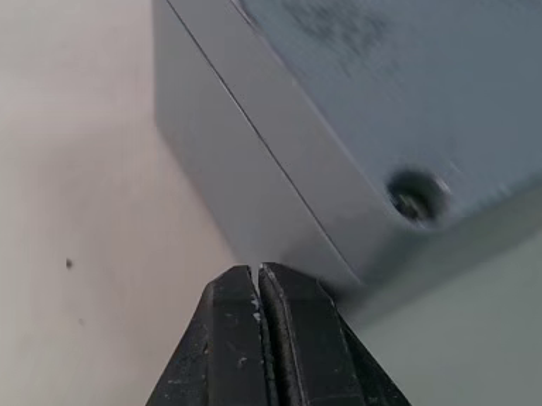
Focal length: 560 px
[INFO] distance from camera to the spot at pixel (251, 58): 78 mm
[INFO] distance from camera to the spot at pixel (424, 28): 84 mm
[INFO] distance from camera to the spot at pixel (391, 38): 82 mm
[INFO] distance from camera to the spot at pixel (157, 76): 111 mm
[INFO] distance from camera to the spot at pixel (398, 160): 71 mm
[INFO] distance from camera to the spot at pixel (278, 292): 77 mm
[INFO] the spot at pixel (236, 89) camera depth: 85 mm
[INFO] real distance the spot at pixel (424, 28) to the spot at pixel (236, 89): 28 mm
